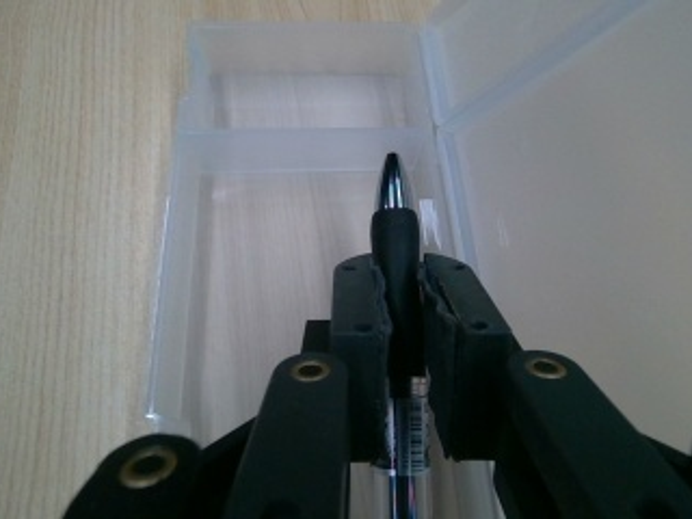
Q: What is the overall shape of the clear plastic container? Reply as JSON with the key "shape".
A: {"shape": "rectangular"}
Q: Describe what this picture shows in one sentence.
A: A black gripper holds a pen with a dark grip and a shiny tip over an open, clear plastic box on a light wood-grain surface.
Q: what depth is the case at 271,260 at
(Unit: mm) Leave out the unit.
A: 134
Q: Give me the depth of the surface at 284,442. (Unit: mm) Leave out the unit.
A: 55
Q: The surface at 124,390 or the pen at 398,230: which one is farther away from the camera?
A: surface at 124,390
Q: Is the surface at 344,187 more than 100 mm from where the picture was taken? Answer yes or no.
A: Yes
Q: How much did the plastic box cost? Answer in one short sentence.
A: I can't tell the box's price from the photo.
